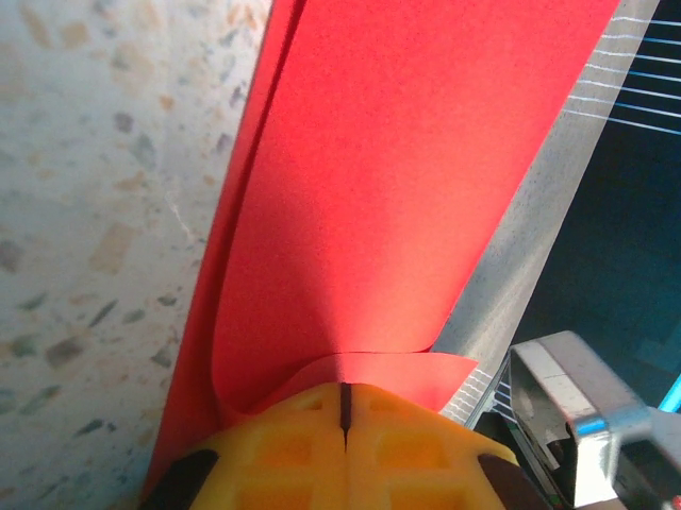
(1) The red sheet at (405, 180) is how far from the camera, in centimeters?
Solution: 7.8cm.
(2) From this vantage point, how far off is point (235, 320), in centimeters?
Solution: 6.2cm.
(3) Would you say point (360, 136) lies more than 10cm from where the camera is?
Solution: No.
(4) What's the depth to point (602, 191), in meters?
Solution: 0.545m.
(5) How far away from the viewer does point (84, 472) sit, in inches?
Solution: 1.9in.
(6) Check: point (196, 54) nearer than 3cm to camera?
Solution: No.
